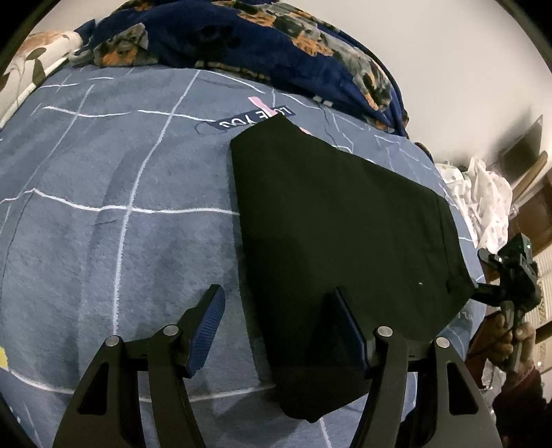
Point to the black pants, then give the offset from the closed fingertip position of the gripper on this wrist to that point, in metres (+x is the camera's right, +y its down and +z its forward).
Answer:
(338, 234), offset (0.046, -0.034, 0.024)

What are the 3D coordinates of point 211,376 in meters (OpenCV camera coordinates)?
(-0.038, 0.085, 0.100)

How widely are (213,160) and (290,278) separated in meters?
0.125

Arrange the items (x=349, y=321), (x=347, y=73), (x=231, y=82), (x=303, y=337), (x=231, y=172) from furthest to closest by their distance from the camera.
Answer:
(x=347, y=73) > (x=231, y=82) > (x=231, y=172) > (x=303, y=337) > (x=349, y=321)

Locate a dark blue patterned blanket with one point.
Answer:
(259, 45)

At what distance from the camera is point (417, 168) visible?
452mm

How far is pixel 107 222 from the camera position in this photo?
113mm

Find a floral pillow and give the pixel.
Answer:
[31,65]

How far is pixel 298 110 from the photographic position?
299mm

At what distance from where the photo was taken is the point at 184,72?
0.216m

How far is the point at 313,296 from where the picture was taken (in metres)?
0.120

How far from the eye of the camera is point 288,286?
0.122 m

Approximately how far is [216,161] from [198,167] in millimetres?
19

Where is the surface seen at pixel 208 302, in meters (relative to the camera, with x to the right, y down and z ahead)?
(-0.032, 0.033, 0.093)

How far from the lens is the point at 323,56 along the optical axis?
27.1 cm

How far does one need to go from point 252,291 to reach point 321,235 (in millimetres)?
61

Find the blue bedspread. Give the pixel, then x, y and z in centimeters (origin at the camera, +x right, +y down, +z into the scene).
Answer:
(104, 207), at (-12.5, -1.9, 11.5)

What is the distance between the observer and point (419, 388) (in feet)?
0.167

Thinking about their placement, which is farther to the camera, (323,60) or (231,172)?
(323,60)

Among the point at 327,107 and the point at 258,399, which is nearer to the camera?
the point at 258,399

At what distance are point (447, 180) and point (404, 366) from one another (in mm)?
1133
